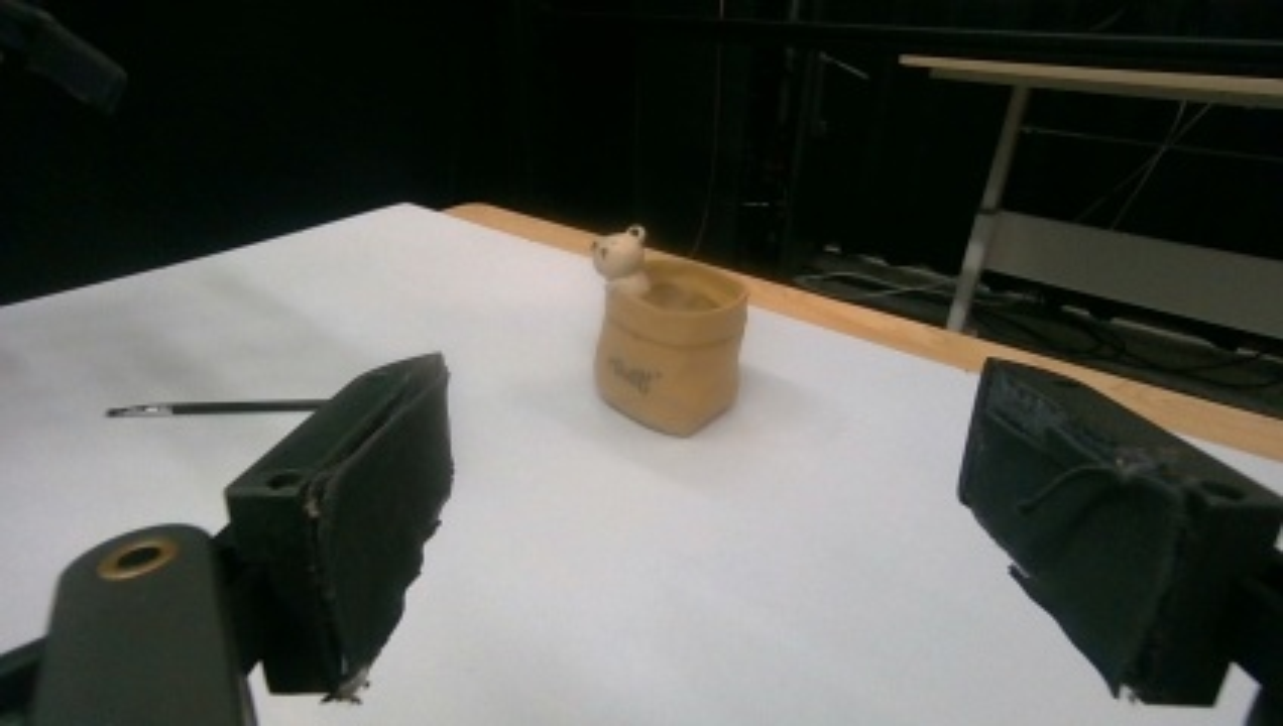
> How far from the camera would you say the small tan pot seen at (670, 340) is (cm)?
That's 33.5 centimetres.
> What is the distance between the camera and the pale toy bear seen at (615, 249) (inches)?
The depth is 13.5 inches.
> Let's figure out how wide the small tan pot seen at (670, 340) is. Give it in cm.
7.5 centimetres, roughly.
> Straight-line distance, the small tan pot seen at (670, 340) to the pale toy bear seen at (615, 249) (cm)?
It comes to 5.5 centimetres.
